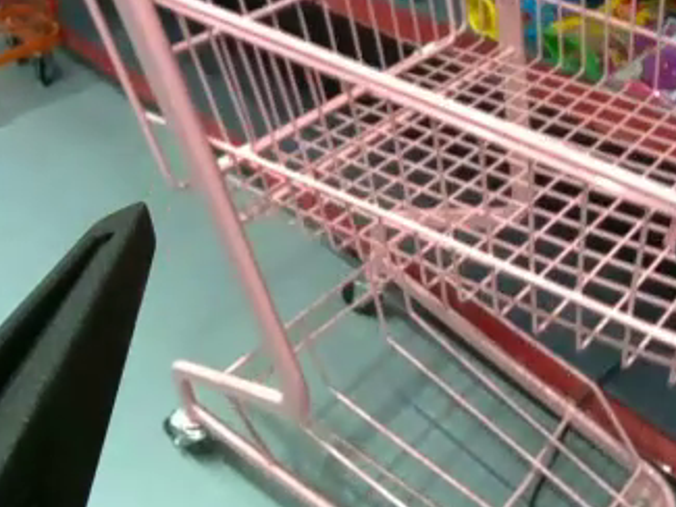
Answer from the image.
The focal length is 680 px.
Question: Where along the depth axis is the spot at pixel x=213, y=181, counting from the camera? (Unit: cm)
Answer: 47.7 cm

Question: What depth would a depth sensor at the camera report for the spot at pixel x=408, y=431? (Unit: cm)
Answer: 95.0 cm

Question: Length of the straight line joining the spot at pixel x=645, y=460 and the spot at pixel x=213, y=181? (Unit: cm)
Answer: 69.9 cm

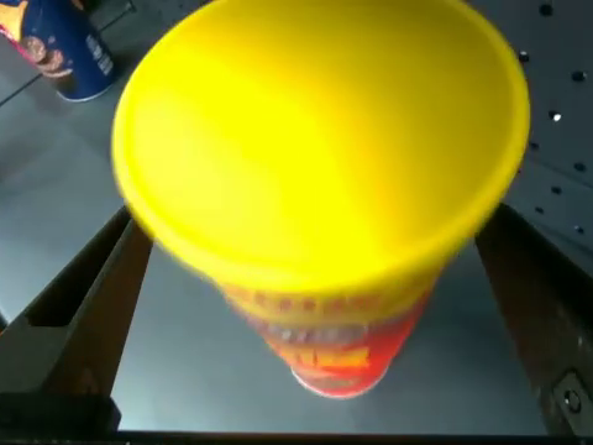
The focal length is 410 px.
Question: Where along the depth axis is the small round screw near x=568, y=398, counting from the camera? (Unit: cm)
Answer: 8.2 cm

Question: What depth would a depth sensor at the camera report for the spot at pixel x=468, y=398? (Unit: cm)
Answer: 22.9 cm

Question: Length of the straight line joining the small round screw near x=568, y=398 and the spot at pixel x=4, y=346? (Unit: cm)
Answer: 10.7 cm

